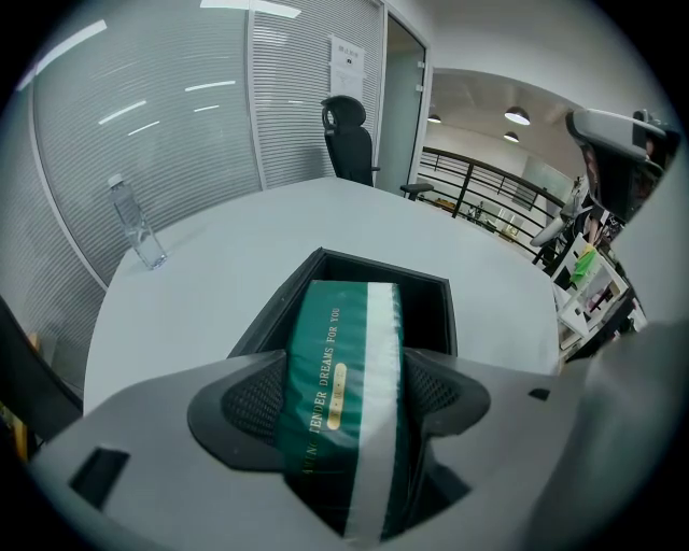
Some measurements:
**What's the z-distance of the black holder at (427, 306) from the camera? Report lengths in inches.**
5.5 inches

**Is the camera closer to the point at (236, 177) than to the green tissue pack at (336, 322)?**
no

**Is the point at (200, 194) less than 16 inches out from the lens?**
no

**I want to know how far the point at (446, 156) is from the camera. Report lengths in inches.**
67.5 inches

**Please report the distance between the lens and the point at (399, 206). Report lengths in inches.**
19.5 inches

